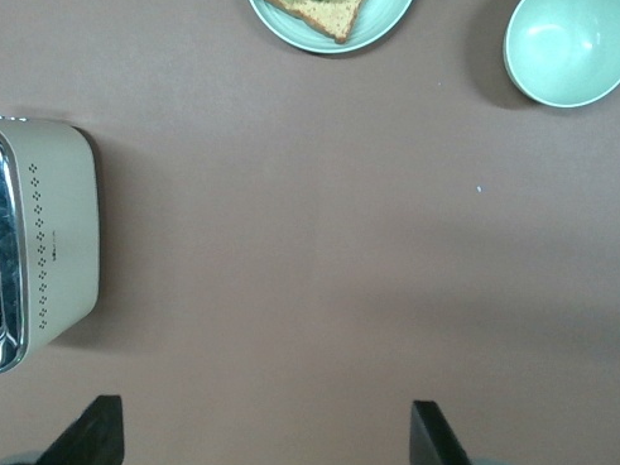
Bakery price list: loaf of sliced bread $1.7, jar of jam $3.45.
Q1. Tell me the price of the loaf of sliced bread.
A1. The loaf of sliced bread costs $1.7.

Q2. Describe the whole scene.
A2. A plain brownish-grey surface is seen from above, with a cream and chrome toaster partly in view on the left. At the top is a pale green plate holding a piece of bread, and a matching bowl sits in the top right corner. Two dark gripper fingers show at the bottom edge.

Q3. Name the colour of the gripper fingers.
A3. Black or very dark grey

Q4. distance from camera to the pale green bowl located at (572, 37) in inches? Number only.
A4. 21.6

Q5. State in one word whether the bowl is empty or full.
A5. Empty

